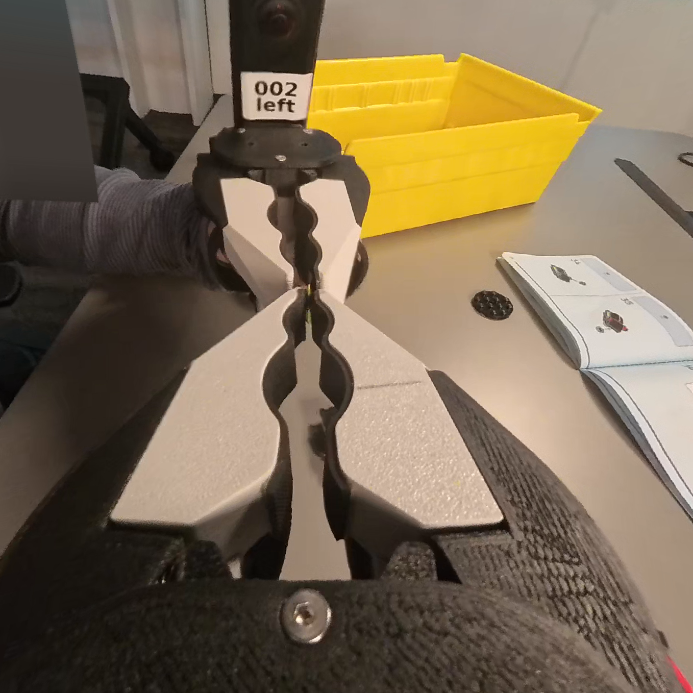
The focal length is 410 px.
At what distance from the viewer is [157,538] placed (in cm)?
6.2

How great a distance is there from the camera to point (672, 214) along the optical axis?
50.8 cm

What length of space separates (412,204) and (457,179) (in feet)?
0.16

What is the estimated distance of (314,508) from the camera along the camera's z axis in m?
0.22

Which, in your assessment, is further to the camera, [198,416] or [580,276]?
[580,276]

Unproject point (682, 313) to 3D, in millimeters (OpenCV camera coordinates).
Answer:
(285, -30, 378)

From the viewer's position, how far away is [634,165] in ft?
1.95

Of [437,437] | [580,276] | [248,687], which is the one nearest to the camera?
[248,687]

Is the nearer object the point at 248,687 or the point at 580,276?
the point at 248,687

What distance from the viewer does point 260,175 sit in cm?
21.0

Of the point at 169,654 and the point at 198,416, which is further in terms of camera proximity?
the point at 198,416

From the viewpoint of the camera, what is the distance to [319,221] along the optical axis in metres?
0.18

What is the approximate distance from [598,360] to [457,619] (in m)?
0.32

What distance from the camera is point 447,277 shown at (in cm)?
37.4

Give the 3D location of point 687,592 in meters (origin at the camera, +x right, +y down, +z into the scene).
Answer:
(0.166, 0.120, 0.224)

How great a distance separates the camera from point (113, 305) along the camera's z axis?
0.30 meters

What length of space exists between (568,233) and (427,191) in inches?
6.76

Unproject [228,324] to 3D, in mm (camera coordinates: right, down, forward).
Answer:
(-90, -18, 304)

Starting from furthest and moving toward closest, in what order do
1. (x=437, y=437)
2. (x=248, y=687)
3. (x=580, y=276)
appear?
1. (x=580, y=276)
2. (x=437, y=437)
3. (x=248, y=687)

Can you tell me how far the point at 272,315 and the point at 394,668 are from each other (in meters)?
0.09

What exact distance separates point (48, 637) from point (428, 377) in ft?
0.26

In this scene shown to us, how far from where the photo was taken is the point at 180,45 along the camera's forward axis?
2168 millimetres

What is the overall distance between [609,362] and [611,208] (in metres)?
0.27
